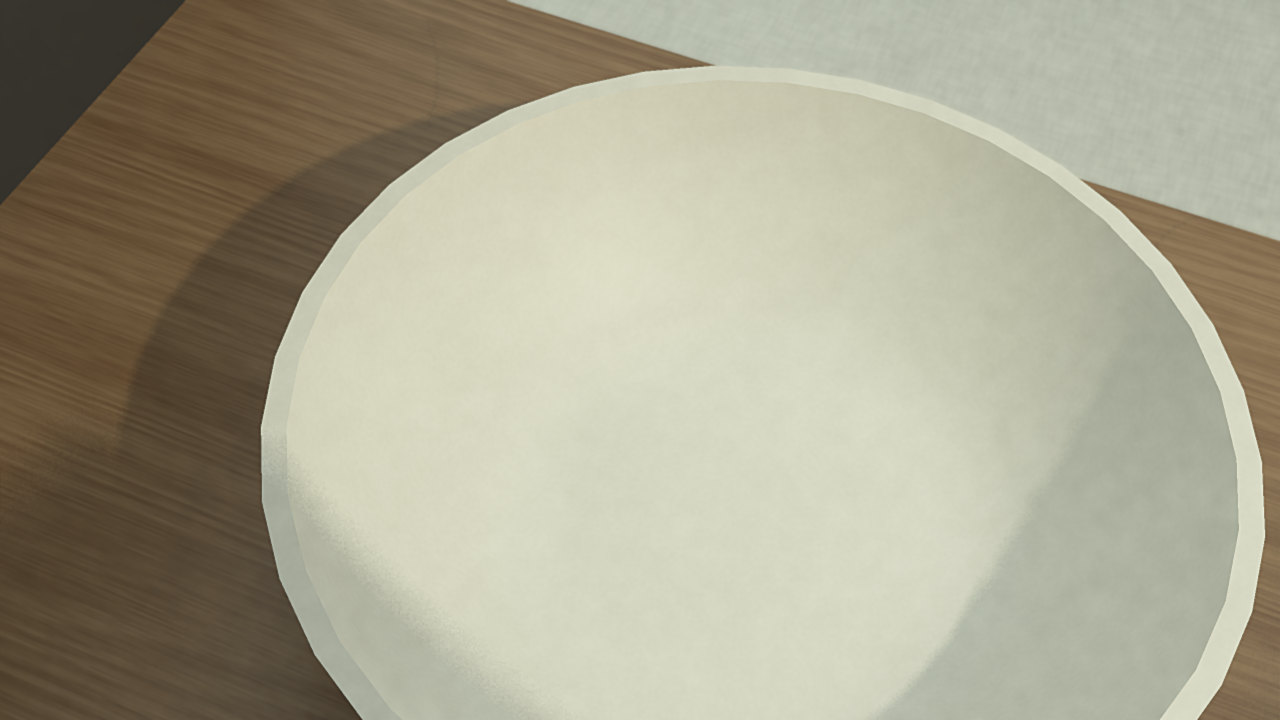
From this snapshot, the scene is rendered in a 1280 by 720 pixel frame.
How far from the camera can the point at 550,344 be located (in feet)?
0.746

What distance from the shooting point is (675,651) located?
8.00 inches

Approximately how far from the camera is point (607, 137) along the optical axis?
0.744 ft

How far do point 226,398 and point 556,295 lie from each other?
0.051 meters

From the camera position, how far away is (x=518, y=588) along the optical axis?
0.208 metres

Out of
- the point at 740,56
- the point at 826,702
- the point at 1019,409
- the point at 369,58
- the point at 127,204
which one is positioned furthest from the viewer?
the point at 740,56

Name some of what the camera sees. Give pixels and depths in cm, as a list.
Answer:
- bowl (757, 425): 22.5 cm

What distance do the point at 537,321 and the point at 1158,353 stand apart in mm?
85

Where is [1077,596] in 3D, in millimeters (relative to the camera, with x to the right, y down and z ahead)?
(56, 30, 200)

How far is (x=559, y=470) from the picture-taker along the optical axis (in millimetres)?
219

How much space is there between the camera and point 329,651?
171mm

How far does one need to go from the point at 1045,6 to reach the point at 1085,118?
6.59 inches

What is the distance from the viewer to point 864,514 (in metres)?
0.216

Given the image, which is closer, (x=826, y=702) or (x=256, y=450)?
(x=826, y=702)

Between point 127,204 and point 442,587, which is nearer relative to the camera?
point 442,587

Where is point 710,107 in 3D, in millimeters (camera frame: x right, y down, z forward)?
(10, -37, 228)

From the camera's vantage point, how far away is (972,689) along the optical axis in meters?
0.198

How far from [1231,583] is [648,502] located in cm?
7.6
